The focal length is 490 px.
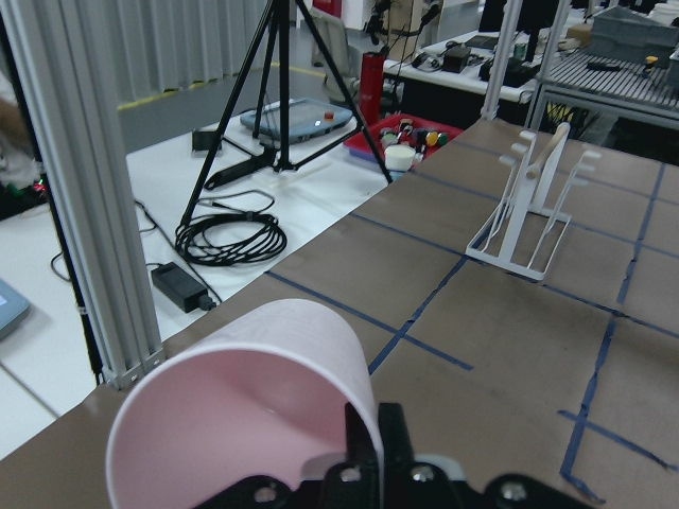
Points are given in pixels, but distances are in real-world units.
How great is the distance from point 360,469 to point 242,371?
101mm

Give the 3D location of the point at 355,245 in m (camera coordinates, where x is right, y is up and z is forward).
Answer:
(0.024, 0.020, 0.851)

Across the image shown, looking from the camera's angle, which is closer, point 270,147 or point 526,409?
point 526,409

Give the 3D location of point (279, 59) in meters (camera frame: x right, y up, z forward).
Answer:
(-0.141, 0.445, 1.112)

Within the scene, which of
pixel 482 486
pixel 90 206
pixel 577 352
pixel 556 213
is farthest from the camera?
pixel 556 213

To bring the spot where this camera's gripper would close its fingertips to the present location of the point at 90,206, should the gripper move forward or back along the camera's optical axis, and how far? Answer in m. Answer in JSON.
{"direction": "forward", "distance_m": 0.285}

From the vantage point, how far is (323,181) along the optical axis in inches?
47.93

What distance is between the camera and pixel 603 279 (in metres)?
0.808

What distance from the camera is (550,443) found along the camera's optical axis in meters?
0.543

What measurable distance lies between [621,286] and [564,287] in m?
0.098

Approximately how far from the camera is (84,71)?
0.397 meters

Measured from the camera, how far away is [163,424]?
162 millimetres

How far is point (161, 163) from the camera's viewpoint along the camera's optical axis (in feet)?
4.083

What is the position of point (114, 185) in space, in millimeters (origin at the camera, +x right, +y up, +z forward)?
(-213, 67, 460)

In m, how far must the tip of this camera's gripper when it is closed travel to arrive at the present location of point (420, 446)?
0.406

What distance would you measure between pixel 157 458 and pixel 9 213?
106.7cm

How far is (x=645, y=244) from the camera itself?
908 millimetres

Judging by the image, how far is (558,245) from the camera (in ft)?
2.903

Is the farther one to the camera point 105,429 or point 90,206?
point 105,429

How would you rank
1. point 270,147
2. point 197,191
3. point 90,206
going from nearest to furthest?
point 90,206, point 197,191, point 270,147

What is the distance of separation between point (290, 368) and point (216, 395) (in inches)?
1.34

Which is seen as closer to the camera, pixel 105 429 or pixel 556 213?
pixel 105 429

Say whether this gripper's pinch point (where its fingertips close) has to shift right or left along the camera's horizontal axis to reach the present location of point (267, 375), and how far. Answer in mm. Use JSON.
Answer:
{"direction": "left", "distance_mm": 44}

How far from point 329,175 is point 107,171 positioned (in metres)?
0.829

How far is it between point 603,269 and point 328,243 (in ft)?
1.534

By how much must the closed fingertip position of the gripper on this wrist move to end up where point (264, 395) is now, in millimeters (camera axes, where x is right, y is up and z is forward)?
(-45, -1, 49)

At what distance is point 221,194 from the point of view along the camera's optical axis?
3.715 feet
